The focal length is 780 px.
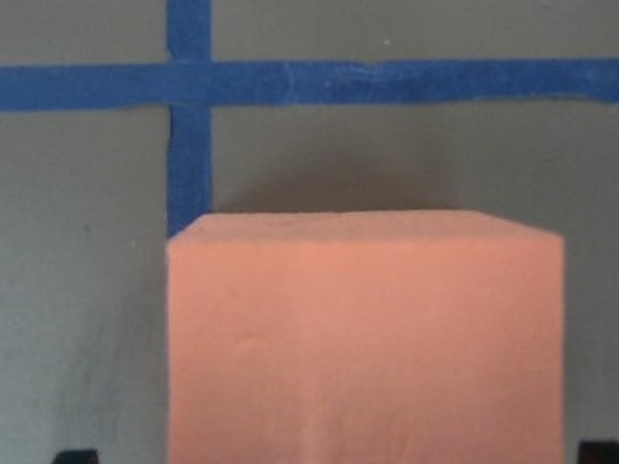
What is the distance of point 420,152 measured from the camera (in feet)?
0.571

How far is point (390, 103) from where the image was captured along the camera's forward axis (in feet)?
0.568

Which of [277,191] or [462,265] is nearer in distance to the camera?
[462,265]

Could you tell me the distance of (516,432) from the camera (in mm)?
118

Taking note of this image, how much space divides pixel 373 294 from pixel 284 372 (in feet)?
0.057

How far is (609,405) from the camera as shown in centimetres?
18.0

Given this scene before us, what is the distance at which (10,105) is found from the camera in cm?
17.0

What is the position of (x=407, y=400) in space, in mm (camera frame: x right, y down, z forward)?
(14, 25, 117)

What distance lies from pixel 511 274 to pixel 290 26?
0.082 m

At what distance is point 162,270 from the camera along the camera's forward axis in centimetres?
17.4

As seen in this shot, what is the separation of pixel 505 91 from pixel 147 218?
0.084 m

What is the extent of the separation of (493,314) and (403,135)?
0.066 metres

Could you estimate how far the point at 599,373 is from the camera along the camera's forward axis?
0.180 metres

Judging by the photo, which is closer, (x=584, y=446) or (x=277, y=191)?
(x=584, y=446)

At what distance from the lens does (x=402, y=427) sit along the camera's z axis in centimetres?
11.7

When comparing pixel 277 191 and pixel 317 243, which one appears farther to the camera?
pixel 277 191

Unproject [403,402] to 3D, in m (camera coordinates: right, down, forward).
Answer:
(0.014, 0.025, 0.117)

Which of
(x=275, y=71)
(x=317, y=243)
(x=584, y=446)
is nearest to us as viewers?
(x=317, y=243)

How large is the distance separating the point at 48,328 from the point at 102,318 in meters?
0.012

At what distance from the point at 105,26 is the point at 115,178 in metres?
0.034

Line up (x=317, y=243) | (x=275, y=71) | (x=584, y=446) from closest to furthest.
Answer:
(x=317, y=243)
(x=584, y=446)
(x=275, y=71)

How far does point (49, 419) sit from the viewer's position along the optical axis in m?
0.176

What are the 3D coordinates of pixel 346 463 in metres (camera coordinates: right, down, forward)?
(0.005, 0.034, 0.117)
